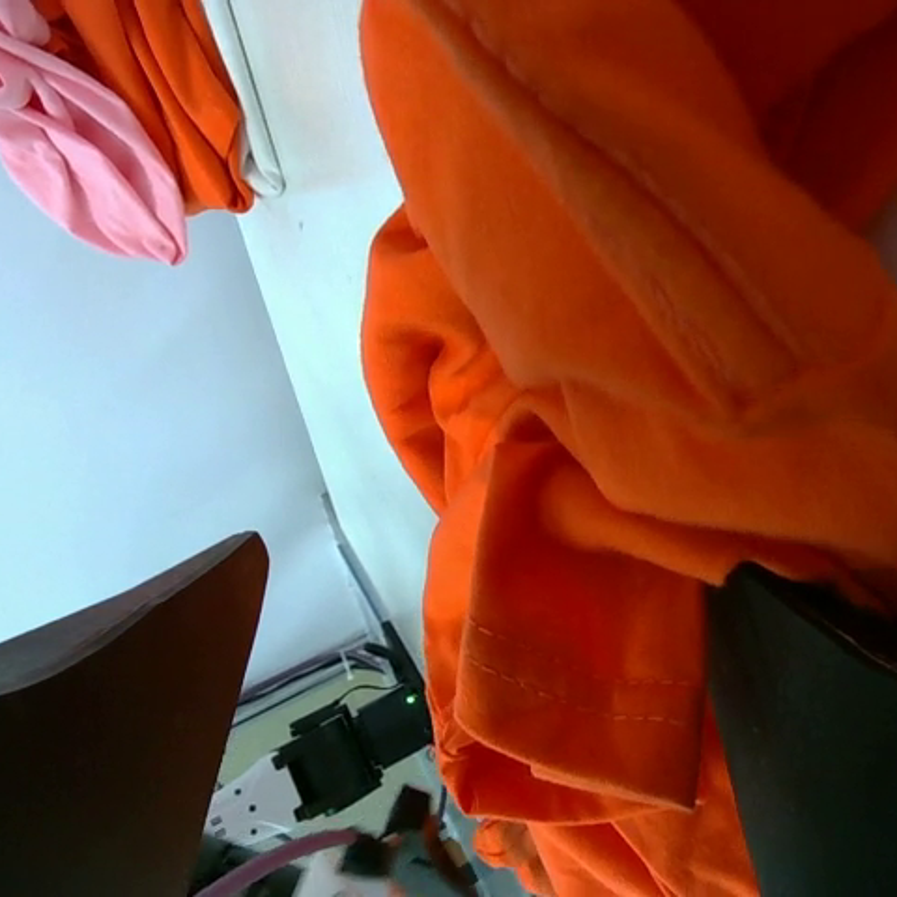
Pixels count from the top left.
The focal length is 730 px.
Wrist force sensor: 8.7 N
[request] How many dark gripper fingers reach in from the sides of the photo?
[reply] Two
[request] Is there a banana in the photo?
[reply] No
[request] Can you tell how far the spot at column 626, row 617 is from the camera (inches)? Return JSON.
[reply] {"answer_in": 4.8}
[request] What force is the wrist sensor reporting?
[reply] The wrist sensor is reporting 8.7 N.
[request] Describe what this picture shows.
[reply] A robot gripper's dark fingers are around crumpled orange fabric with a stitched hem, with pink and orange cloth on a pale surface and some black and white equipment in the background.
